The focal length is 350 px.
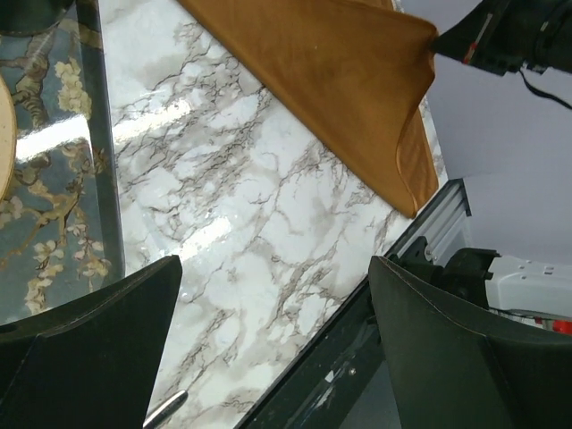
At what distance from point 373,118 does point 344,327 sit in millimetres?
317

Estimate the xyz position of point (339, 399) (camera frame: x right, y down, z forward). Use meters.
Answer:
(0.071, 0.251, 0.484)

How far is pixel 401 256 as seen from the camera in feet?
1.975

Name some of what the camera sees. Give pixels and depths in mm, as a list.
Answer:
- napkin (331, 71): 479 mm

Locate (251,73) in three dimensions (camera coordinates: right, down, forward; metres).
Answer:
(-0.042, -0.166, 0.399)

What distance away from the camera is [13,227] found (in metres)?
0.246

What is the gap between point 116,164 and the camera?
0.298m

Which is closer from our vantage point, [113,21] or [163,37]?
[113,21]

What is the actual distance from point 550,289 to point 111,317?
48.4 cm

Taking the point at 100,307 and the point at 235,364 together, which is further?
the point at 235,364

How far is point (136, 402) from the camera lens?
0.107 meters

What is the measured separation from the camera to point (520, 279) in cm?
43.7

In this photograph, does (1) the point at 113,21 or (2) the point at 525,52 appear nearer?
(1) the point at 113,21

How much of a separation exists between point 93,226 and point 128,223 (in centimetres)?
2.9

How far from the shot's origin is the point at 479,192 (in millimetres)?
752

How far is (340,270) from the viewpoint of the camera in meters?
0.496

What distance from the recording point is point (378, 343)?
21.51 inches

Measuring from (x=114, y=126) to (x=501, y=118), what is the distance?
2.163 feet
